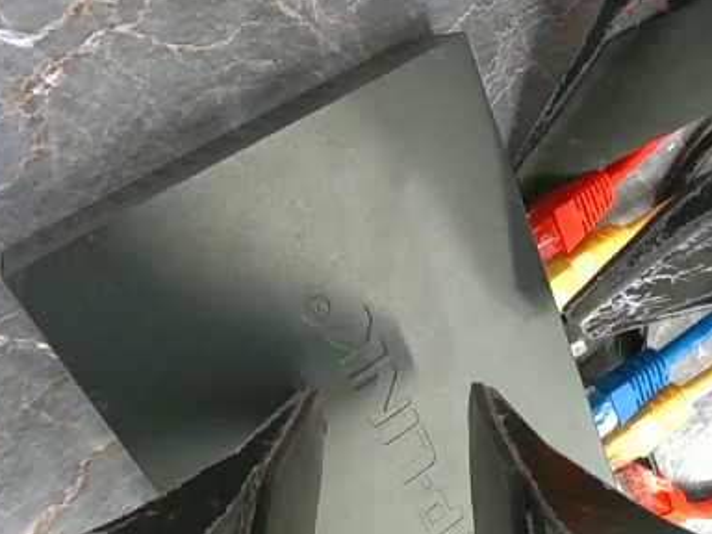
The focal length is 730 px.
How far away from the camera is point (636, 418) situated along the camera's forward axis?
0.677 ft

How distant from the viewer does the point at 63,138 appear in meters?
0.15

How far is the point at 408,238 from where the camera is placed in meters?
0.15

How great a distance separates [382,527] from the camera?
167 mm

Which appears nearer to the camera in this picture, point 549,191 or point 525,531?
point 525,531

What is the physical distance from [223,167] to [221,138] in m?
0.02

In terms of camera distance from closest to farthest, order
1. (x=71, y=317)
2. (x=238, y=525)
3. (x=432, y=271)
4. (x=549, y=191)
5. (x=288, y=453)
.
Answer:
(x=238, y=525) < (x=288, y=453) < (x=71, y=317) < (x=432, y=271) < (x=549, y=191)

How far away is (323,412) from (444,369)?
1.19 inches

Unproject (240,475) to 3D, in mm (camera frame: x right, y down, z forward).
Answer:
(-15, 28, 97)

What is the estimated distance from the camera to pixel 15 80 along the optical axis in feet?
0.46

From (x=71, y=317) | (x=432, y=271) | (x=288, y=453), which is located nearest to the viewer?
(x=288, y=453)

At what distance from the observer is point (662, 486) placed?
9.47 inches

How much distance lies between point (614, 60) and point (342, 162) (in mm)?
68

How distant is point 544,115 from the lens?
0.578 ft

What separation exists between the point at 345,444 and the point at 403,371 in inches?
0.80

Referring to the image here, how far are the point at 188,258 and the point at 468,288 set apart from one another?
0.206ft

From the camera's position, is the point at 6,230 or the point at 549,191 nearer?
the point at 6,230

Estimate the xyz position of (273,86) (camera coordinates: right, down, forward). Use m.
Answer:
(-0.018, -0.039, 0.161)

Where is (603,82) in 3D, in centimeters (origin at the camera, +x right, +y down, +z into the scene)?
(5.7, -4.2, 16.6)

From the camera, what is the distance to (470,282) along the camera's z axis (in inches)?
6.42

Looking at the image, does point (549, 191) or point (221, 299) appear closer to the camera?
point (221, 299)

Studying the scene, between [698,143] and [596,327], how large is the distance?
8.9 centimetres

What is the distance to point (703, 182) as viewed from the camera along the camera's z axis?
5.28 inches
